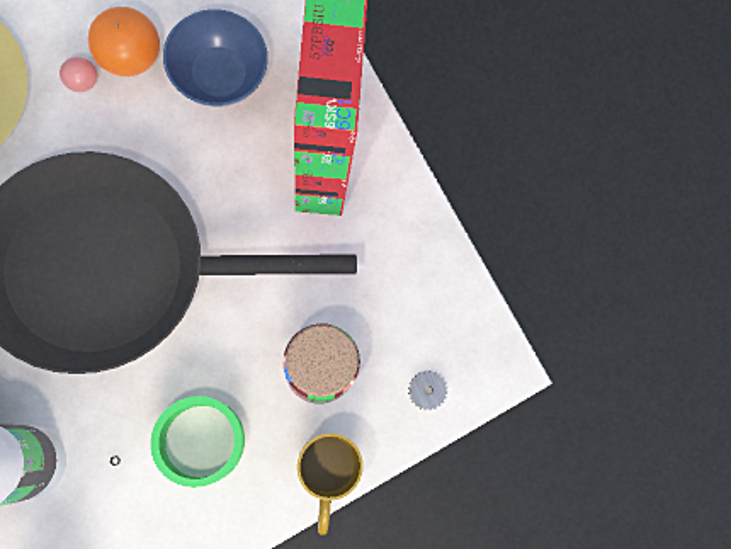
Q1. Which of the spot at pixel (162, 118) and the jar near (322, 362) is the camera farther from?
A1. The spot at pixel (162, 118).

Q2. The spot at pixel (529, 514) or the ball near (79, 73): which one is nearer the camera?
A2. The ball near (79, 73).

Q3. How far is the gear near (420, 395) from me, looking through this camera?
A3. About 99.5 centimeters.

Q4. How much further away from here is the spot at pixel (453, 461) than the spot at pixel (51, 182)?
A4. About 77.0 centimeters.

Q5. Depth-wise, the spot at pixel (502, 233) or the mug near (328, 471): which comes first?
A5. The mug near (328, 471).

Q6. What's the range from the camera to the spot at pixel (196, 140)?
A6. About 103.9 centimeters.

